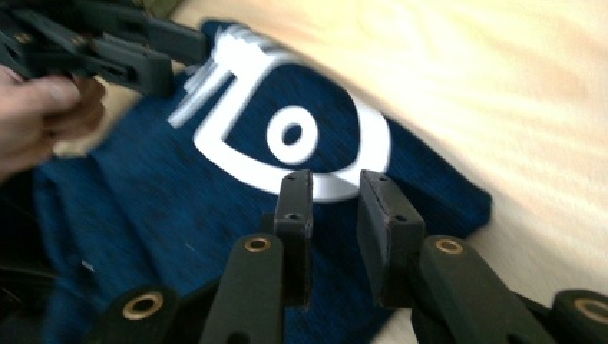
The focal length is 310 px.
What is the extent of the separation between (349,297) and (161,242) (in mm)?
111

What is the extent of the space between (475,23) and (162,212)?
178mm

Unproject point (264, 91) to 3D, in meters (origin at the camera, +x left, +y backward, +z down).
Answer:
(0.020, -0.162, -0.042)

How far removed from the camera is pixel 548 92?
0.111 meters

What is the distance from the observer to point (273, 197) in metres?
0.133

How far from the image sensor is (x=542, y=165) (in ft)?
0.339

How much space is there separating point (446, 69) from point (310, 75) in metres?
0.061

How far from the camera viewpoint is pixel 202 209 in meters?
0.154

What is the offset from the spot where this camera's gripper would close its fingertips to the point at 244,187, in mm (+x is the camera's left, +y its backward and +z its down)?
(36, -34, 1)

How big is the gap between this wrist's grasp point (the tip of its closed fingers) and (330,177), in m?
0.010

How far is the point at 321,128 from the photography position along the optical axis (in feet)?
0.434

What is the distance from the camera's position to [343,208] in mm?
111

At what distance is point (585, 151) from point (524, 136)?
0.67 inches

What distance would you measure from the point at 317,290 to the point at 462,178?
5.8 centimetres

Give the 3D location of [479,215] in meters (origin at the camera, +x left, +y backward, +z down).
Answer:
(-0.056, -0.098, 0.014)

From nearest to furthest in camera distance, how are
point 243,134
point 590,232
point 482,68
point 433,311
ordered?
point 433,311 → point 590,232 → point 482,68 → point 243,134

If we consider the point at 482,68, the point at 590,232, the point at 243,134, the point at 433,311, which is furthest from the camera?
the point at 243,134

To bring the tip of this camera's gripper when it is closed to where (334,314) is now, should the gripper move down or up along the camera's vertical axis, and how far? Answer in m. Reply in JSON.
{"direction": "down", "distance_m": 0.037}

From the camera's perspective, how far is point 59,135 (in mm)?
236

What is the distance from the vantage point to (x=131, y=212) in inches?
7.00

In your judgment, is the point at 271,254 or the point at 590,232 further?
the point at 590,232

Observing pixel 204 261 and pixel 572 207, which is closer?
pixel 572 207

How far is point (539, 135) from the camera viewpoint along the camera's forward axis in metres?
0.107

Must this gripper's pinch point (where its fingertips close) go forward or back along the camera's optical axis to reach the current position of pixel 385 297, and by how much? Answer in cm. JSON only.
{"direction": "back", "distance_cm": 3.6}

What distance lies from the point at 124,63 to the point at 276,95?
0.089m

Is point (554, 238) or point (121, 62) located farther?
point (121, 62)

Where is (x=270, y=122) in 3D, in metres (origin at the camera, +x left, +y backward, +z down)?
(0.016, -0.154, -0.024)
